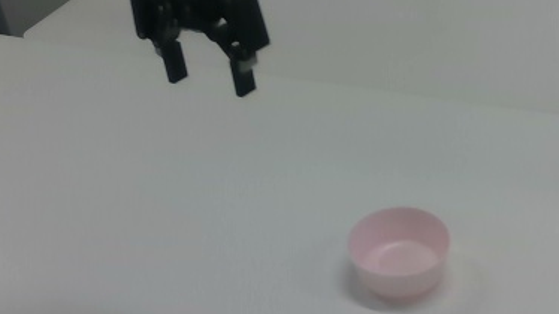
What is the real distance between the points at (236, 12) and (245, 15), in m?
0.01
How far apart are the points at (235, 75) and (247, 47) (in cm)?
3.9
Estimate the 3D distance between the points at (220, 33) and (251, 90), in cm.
6.4
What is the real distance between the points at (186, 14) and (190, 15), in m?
0.006
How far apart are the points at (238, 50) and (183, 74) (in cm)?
10.8
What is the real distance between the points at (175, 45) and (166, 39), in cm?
1.7
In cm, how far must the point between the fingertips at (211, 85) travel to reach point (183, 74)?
4.4
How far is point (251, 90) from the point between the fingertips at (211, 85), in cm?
5.0
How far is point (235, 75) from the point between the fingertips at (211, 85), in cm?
5.4
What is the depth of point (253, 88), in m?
0.83
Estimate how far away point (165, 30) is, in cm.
84.3
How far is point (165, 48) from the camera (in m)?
0.87
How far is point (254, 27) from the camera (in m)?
0.80
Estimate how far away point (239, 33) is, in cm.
78.3
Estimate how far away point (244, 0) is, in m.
0.78
